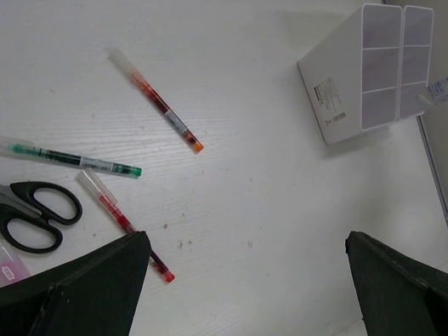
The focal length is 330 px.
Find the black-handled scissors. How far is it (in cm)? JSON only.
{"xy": [14, 201], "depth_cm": 28.7}
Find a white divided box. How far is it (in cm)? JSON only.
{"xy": [352, 73], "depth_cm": 44.6}
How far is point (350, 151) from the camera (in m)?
0.551
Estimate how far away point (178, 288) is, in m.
0.356
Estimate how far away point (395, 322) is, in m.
0.099
